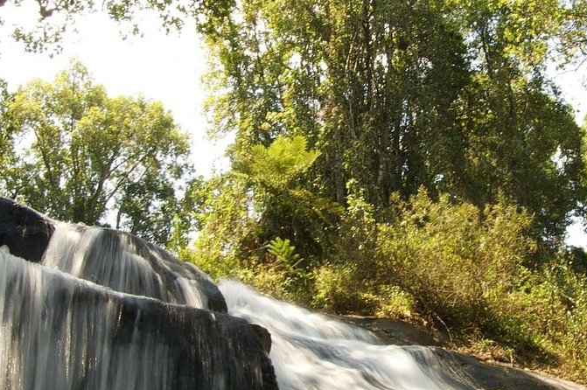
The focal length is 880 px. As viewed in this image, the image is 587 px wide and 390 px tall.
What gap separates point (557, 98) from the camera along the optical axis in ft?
118

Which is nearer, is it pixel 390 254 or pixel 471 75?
pixel 390 254

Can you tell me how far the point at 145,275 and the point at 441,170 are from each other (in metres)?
19.6

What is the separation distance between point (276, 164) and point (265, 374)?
12.0 meters

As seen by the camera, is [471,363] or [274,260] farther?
[274,260]

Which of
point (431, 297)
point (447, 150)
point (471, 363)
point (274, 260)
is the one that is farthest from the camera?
point (447, 150)

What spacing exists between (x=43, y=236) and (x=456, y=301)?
26.1ft

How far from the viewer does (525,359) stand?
16037mm

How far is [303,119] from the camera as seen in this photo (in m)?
32.1

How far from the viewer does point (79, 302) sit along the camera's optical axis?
8498 mm

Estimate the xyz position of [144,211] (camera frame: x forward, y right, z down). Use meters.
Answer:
(51.63, -8.45, 0.94)

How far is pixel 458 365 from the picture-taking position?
42.1 ft

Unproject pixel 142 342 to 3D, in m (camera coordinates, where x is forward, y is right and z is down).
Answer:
(8.48, -1.41, 1.40)

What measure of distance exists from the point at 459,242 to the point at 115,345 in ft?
34.2

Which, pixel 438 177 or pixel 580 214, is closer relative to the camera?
pixel 438 177

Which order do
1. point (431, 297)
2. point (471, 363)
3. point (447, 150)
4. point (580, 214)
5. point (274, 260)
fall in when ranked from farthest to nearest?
point (580, 214), point (447, 150), point (274, 260), point (431, 297), point (471, 363)

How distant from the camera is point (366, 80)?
3133 cm

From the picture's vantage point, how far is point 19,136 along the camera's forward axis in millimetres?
47746

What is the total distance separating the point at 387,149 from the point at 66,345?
22.8m

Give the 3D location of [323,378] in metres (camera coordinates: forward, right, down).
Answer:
(10.79, 0.38, 2.25)

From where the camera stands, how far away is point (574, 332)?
16271 millimetres

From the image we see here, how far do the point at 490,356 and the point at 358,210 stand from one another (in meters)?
4.58

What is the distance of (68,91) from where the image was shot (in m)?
48.0
